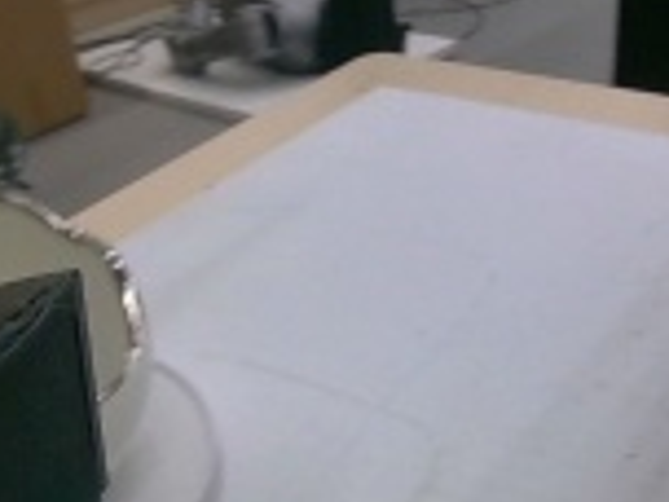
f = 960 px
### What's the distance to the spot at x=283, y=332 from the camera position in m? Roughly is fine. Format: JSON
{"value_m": 0.46}

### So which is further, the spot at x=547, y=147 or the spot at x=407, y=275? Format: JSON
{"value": "spot at x=547, y=147"}

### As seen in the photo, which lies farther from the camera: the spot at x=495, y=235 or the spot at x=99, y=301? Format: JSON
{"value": "spot at x=495, y=235"}

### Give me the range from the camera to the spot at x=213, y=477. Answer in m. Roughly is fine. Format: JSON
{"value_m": 0.36}

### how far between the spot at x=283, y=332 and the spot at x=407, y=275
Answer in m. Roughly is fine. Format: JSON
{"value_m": 0.07}

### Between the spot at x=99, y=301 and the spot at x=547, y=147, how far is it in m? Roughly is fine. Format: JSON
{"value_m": 0.36}

